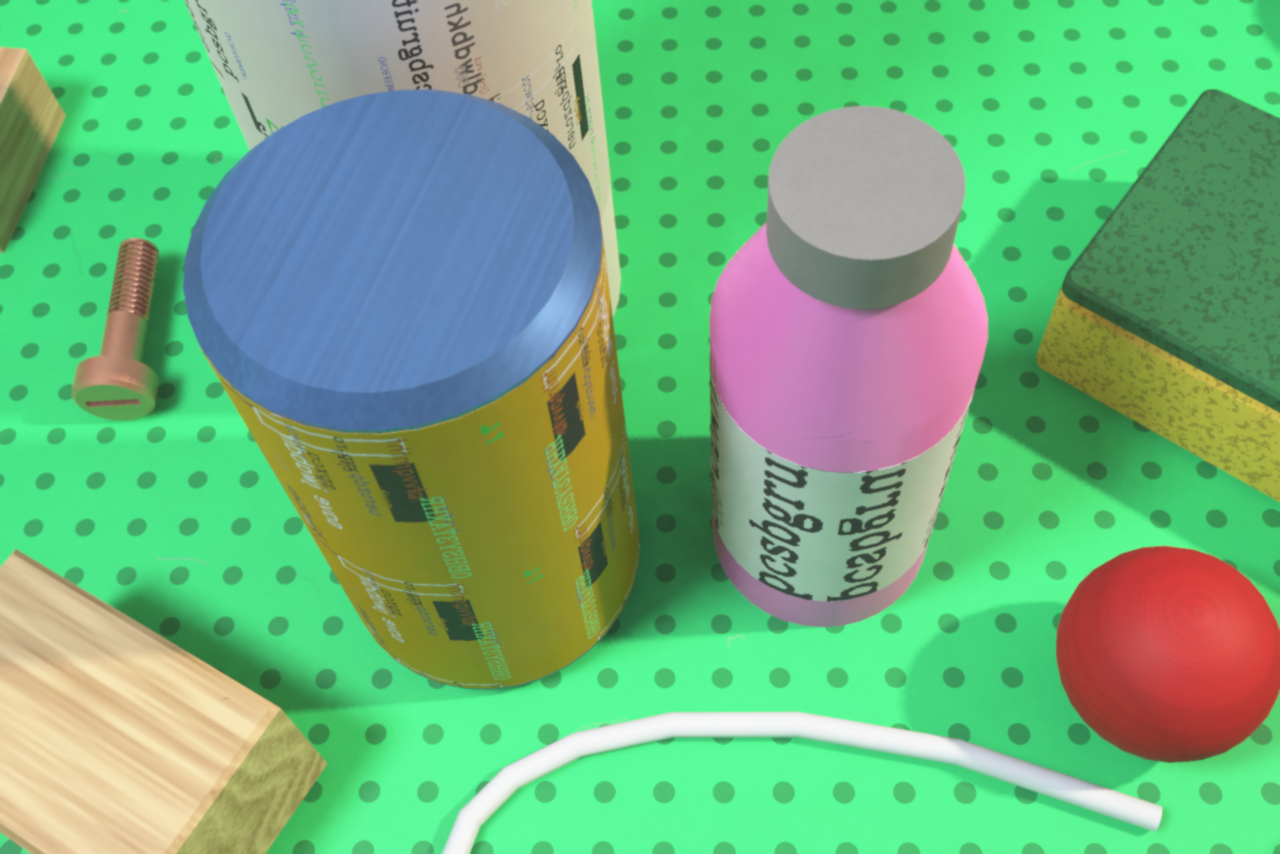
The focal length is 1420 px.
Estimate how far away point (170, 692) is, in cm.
27.1
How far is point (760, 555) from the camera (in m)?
0.29
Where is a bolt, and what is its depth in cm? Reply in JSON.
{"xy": [123, 342], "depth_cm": 34.3}
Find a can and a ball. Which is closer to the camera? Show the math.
Can: at (431, 374), depth ≈ 20.6 cm
Ball: at (1169, 654), depth ≈ 26.4 cm
Compare the depths: 20.6 < 26.4
Closer: can
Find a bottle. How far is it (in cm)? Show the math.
Position in the image: (842, 368)
Edge pixels: (710, 367), (980, 365)
Apparent size = √((980 − 710)² + (367 − 365)²) = 270 px
Physical size ≈ 4.6 cm
Distance from the camera = focal length × physical size / apparent size = 1420 × 4.6 / 270 = 24.2 cm
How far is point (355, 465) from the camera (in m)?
0.22
